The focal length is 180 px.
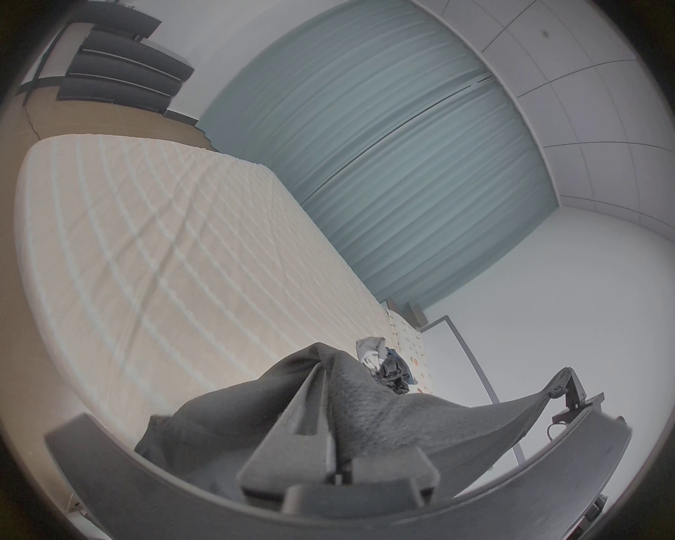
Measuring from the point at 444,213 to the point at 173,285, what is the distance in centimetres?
194.4

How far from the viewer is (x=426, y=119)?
1253 millimetres

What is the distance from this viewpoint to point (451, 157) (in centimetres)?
134.8

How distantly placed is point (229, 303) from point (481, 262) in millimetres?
2242

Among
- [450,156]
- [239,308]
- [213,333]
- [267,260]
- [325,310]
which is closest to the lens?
[213,333]

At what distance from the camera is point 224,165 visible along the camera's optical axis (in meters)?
0.71

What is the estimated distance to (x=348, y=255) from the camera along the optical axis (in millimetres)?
1812

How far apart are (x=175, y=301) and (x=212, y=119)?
2.33m

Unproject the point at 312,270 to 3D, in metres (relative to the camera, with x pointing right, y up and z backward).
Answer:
(-0.113, -0.004, -0.876)

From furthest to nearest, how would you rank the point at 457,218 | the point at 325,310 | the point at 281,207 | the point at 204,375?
the point at 457,218 > the point at 281,207 > the point at 325,310 > the point at 204,375

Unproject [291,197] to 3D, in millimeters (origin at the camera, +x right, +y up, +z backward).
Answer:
(-338, 553, -1322)

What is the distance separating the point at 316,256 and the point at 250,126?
1.61 m

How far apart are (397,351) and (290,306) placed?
889 millimetres

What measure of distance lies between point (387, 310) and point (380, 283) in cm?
38.4

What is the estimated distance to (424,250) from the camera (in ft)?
5.59

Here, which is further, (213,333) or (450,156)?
(450,156)

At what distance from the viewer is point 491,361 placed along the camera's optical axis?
3.094 ft

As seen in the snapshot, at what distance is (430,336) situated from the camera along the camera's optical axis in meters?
1.52

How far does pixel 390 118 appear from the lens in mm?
1301

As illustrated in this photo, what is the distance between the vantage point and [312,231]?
1240 mm

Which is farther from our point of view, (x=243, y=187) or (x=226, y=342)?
(x=243, y=187)

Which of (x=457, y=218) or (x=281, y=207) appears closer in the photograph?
(x=281, y=207)

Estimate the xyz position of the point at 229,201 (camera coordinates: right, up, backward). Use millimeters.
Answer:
(-406, 259, -610)
